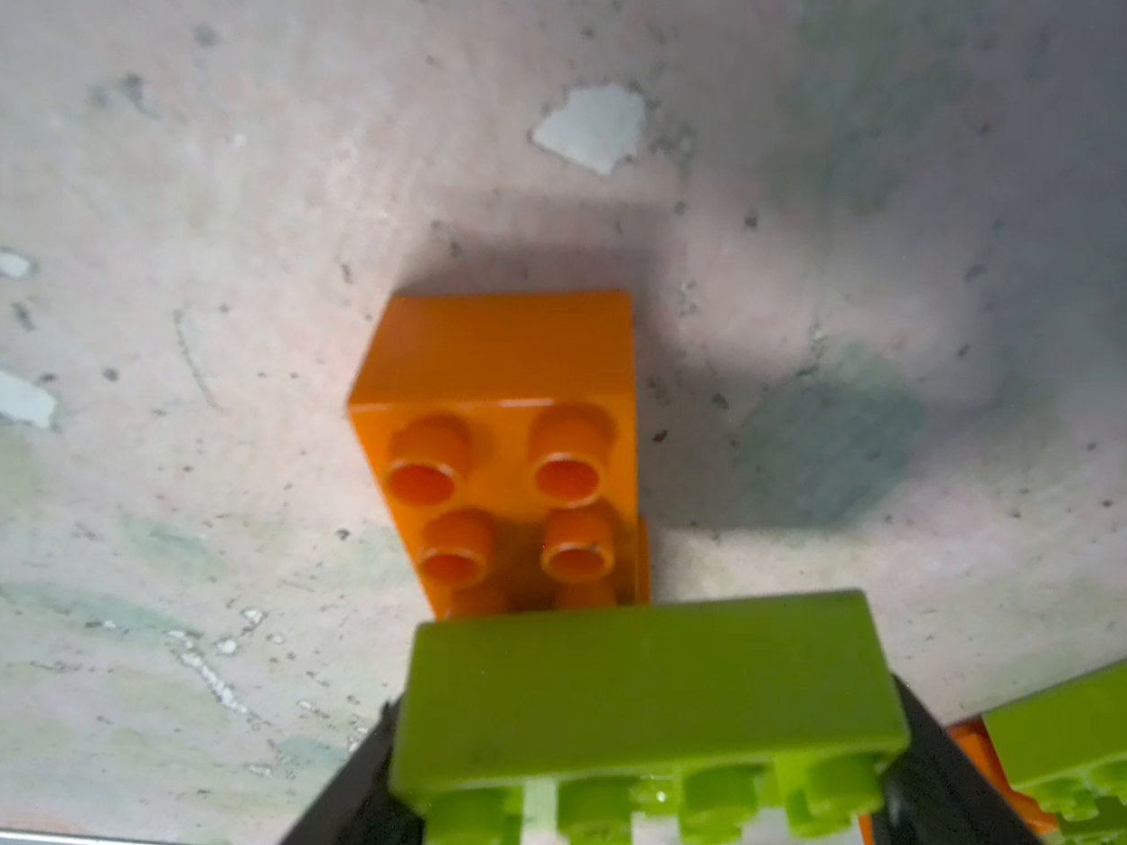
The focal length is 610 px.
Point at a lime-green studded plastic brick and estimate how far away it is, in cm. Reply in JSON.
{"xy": [696, 713], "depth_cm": 7.1}
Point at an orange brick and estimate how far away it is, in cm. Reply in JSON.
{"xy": [492, 397], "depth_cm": 6.7}
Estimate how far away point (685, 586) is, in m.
0.130
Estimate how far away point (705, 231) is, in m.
0.078
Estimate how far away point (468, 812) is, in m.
0.071
